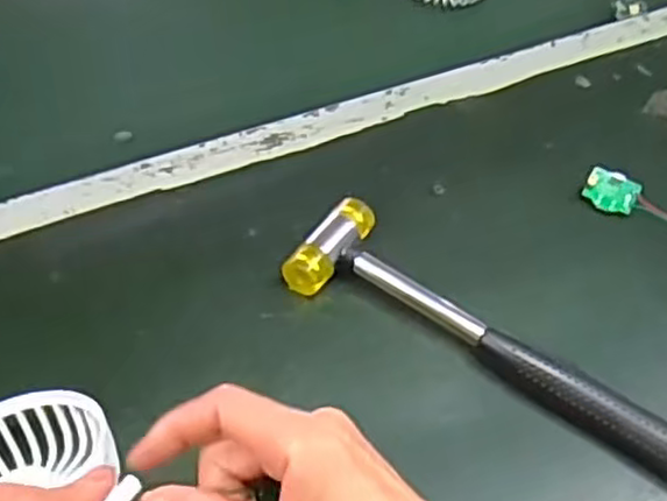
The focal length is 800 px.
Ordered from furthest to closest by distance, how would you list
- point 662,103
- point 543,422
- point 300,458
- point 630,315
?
point 662,103 → point 630,315 → point 543,422 → point 300,458

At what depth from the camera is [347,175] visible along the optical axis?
49.1 centimetres

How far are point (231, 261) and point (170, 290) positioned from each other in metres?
0.038

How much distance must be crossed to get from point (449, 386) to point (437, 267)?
0.075 metres

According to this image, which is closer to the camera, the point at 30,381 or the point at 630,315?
the point at 30,381

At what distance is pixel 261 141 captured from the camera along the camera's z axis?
53.3cm

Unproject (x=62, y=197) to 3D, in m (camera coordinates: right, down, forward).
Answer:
(-0.166, -0.032, 0.485)

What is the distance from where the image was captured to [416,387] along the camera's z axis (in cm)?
41.6

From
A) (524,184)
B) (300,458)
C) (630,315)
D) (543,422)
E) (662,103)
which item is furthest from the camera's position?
(662,103)

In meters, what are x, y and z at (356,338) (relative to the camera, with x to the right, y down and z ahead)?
(0.013, 0.048, 0.429)

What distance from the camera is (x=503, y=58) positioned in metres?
0.601

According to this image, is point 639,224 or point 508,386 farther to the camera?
point 639,224

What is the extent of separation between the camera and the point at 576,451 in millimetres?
394

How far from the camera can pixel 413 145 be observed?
0.514m

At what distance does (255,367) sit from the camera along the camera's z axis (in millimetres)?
416

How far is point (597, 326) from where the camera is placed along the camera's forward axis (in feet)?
1.463

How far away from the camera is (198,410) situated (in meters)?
0.301

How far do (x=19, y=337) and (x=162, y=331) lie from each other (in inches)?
2.96

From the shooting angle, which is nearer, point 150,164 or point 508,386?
point 508,386

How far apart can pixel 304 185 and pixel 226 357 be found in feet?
0.396

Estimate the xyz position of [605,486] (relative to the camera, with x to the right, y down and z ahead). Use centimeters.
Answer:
(13.3, 11.5, 38.5)

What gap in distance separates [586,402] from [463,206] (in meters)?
0.146

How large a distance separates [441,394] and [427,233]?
0.104m
